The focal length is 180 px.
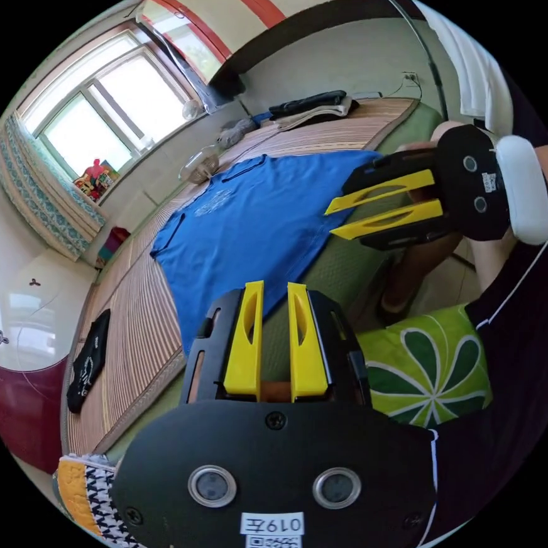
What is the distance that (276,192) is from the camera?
0.486m

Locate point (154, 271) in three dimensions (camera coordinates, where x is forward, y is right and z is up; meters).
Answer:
(0.594, -0.461, 0.015)

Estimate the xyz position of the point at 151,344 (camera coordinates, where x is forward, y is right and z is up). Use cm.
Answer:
(35.4, -30.5, -17.0)

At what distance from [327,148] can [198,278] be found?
2.021 feet

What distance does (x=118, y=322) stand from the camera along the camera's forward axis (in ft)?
1.769

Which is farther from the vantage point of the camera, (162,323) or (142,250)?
(142,250)

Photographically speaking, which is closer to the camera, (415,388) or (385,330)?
(415,388)

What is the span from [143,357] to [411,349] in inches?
23.59

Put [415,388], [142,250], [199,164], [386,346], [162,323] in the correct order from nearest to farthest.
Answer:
[415,388]
[386,346]
[162,323]
[142,250]
[199,164]

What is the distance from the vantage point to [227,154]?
1.585m

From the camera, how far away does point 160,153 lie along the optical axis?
5.662 feet

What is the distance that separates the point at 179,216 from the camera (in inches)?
31.14

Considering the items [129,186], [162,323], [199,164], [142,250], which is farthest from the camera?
[129,186]

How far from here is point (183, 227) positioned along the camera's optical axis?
2.243ft

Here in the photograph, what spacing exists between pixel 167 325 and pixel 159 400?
17.7 centimetres

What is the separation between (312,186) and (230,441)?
1.600 ft

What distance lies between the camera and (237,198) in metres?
0.588

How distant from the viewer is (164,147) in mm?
1722

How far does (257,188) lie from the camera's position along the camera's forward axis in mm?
564

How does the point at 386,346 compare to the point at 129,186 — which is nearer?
the point at 386,346

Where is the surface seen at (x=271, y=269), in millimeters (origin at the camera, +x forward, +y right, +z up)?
(318, -5, 9)

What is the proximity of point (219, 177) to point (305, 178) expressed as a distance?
2.175 feet

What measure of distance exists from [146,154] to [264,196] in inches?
93.97
